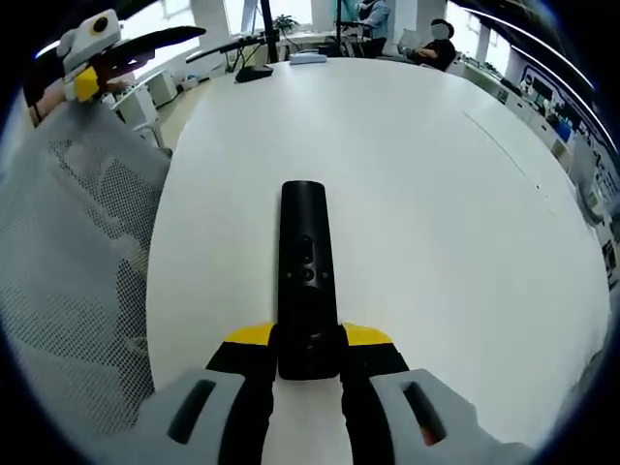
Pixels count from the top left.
[INFO] real distance the black remote control at [303, 276] to pixel [442, 205] (centimetres): 15.3
[INFO] Euclidean pixel [417, 325]–pixel [354, 258] (centimetres): 7.2
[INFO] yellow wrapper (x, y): No yellow wrapper in this image.
[INFO] camera depth of pixel [155, 338] (centimetres): 12.1
[INFO] white table (x, y): [436, 194]
